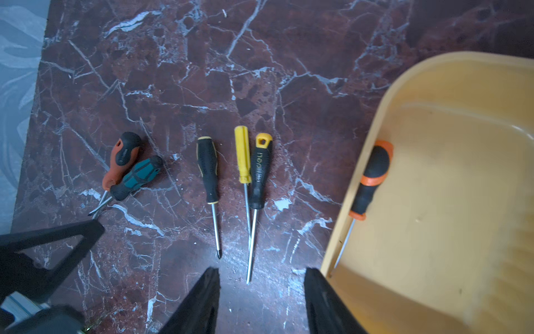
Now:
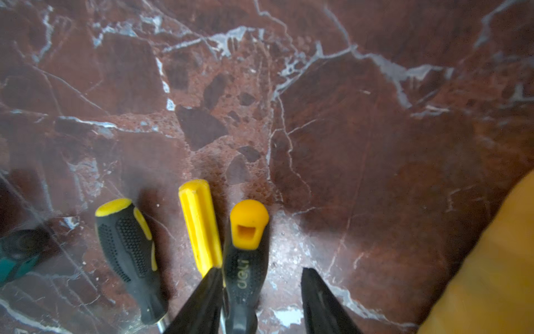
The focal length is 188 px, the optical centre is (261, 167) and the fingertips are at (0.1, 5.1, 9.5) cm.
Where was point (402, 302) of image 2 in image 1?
[339, 189]
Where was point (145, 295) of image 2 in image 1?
[211, 184]
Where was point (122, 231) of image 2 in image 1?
[208, 146]
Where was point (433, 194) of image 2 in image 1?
[346, 131]
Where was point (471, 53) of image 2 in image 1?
[353, 72]
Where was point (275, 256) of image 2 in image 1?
[275, 166]
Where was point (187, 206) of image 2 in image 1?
[237, 134]
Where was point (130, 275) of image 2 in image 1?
[207, 170]
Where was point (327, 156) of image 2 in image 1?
[299, 116]
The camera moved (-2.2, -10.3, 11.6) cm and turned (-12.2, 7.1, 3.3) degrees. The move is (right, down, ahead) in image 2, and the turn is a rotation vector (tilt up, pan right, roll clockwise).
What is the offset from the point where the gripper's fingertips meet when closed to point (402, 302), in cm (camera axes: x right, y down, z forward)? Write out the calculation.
Match in image 1: (339, 189)
Lens distortion: small
Without the rotation = (339, 189) rotated by (12.2, -7.1, -3.3) degrees = (313, 145)
Shift in y = 145 - 302 = -157 px
Pixels from centre = 145 - 167 = -22 px
Depth = (focal length · move down - pixels from centre · move ahead) / shift = (188 · (-10.3) - (-22) · 11.6) / (-157) = (-1936.4 - (-255.2)) / (-157) = -1681.2 / (-157) = 10.7 cm
Right of the camera ≈ 8.1 cm
Down from the camera ≈ 7.2 cm
From the fingertips = (right, down, depth) - fingertips = (8.1, 7.2, 10.7) - (0.1, 5.1, 9.5) = (8.0, 2.1, 1.2) cm
Would closing now pinch that exact spot? no
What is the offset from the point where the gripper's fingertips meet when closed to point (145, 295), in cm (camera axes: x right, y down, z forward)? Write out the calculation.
Match in image 1: (211, 184)
Lens distortion: small
Without the rotation = (211, 184) rotated by (12.2, -7.1, -3.3) degrees = (185, 147)
Shift in y = 147 - 295 = -148 px
Pixels from centre = 147 - 167 = -20 px
Depth = (focal length · move down - pixels from centre · move ahead) / shift = (188 · (-10.3) - (-20) · 11.6) / (-148) = (-1936.4 - (-232)) / (-148) = -1704.4 / (-148) = 11.5 cm
Right of the camera ≈ -7.1 cm
Down from the camera ≈ 7.3 cm
From the fingertips = (right, down, depth) - fingertips = (-7.1, 7.3, 11.5) - (0.1, 5.1, 9.5) = (-7.2, 2.2, 2.0) cm
Would closing now pinch that exact spot? no
